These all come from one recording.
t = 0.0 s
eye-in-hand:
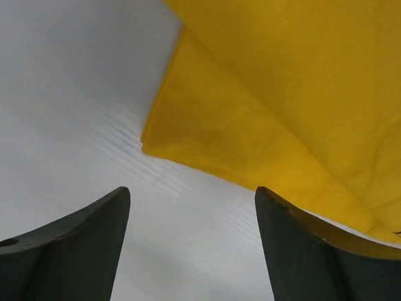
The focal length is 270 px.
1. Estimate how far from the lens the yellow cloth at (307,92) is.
0.140 metres
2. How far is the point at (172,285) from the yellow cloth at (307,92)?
0.209 metres
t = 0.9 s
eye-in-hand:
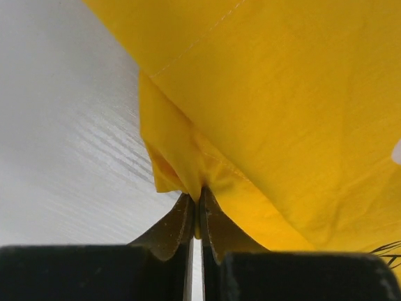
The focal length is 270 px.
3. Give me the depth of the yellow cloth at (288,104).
0.121 metres
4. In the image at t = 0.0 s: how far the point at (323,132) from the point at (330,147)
0.011 metres
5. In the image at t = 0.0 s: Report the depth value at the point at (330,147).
0.157 metres
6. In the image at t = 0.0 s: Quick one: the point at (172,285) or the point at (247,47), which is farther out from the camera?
the point at (172,285)
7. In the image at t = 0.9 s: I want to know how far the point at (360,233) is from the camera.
0.173 metres
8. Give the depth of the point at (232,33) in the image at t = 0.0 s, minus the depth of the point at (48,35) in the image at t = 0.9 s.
0.023 metres
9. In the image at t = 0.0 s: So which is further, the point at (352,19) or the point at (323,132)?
the point at (323,132)
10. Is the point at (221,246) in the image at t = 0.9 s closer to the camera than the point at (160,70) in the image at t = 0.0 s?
yes
